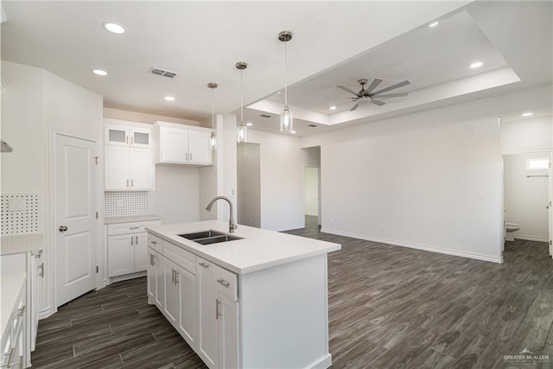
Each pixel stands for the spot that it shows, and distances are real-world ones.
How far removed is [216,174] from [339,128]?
385 centimetres

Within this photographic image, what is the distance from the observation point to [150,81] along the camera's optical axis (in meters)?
3.41

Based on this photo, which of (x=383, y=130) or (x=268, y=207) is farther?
(x=268, y=207)

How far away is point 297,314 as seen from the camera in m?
1.87

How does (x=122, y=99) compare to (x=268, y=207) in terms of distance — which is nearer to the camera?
(x=122, y=99)

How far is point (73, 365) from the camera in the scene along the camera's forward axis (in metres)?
2.11

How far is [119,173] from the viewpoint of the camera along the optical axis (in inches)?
163

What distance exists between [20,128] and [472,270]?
6468 mm

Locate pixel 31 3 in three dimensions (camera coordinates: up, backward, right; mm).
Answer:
(1345, -1915, -1824)

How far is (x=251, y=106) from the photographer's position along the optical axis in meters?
5.07

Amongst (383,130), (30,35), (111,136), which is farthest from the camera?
(383,130)

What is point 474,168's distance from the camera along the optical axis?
15.8ft

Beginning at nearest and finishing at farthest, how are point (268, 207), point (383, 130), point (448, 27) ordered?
point (448, 27) < point (383, 130) < point (268, 207)

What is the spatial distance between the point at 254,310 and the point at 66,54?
3122mm

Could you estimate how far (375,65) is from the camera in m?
3.88

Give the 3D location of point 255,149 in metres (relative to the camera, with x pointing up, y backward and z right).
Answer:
(1.02, -7.59, -0.62)

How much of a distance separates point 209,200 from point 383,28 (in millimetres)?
4024

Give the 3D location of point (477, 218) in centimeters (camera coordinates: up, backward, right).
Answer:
(-63, -480, 375)

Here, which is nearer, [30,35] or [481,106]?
[30,35]

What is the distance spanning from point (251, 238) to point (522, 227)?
746 centimetres

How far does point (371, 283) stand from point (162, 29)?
3.97 meters

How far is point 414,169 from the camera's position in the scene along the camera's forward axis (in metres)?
5.66

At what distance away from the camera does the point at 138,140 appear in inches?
173
